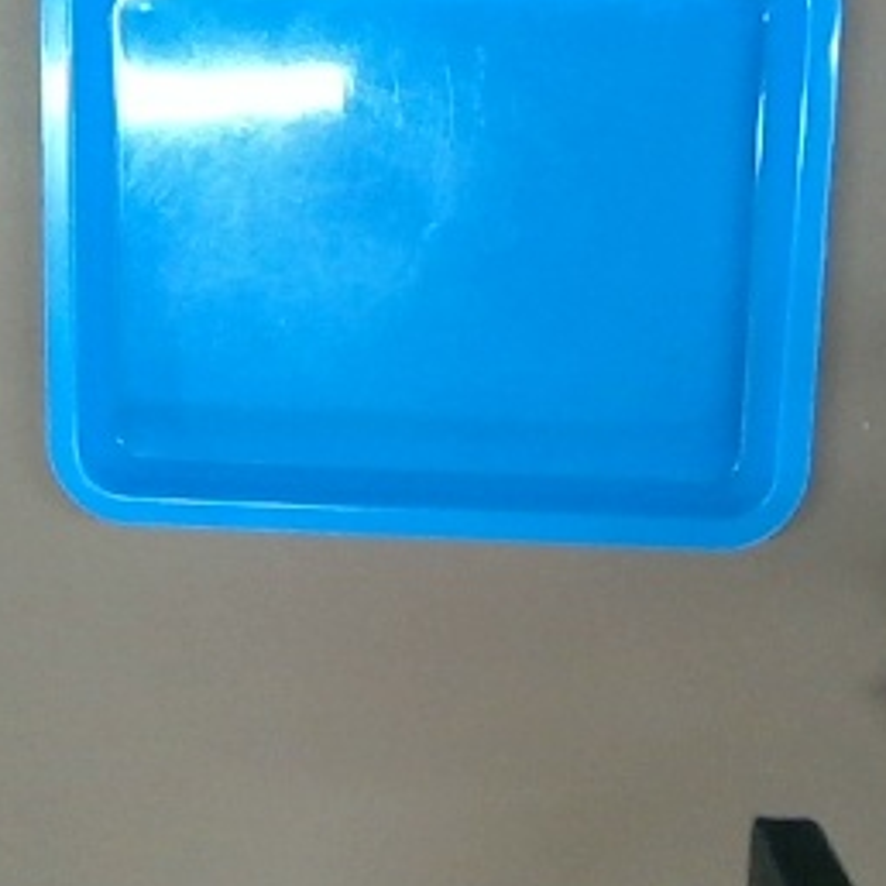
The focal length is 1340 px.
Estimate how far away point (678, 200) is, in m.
0.58
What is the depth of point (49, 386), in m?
0.58
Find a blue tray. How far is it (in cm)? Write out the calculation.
Location: (441, 204)
Edges: (47, 205), (822, 237)
Size in the image = √((822 - 47)² + (237 - 205)²) = 776 px
Actual size ≈ 33.0 cm
Distance = focal length × actual size / size in the image = 1340 × 33.0 / 776 = 57.0 cm
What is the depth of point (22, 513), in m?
0.62
